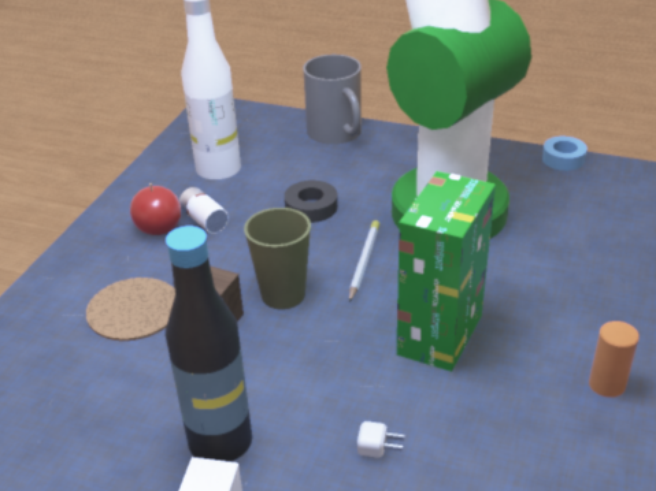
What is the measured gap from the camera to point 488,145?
39.96 inches

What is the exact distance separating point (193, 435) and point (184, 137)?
23.13 inches

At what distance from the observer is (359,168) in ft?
3.886

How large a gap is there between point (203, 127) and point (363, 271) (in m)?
0.293

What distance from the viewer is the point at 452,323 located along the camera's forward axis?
2.756 ft

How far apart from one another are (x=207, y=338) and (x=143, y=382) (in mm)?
203

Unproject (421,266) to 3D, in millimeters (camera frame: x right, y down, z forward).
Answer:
(85, 19, 818)

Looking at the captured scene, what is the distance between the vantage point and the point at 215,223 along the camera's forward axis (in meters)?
1.071

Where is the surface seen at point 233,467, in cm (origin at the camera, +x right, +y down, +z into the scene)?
(-8.0, 18.6, 74.0)

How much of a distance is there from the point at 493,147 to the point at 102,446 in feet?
2.201

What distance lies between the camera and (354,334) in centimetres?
92.7

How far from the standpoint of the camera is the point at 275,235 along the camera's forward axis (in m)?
0.967

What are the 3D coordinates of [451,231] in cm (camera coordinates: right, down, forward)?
(10.8, -1.2, 78.5)

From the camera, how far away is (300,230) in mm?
952

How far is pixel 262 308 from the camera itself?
37.99 inches

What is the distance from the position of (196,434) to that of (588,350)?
0.401m

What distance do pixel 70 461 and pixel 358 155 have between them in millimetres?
587

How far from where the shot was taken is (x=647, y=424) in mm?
815
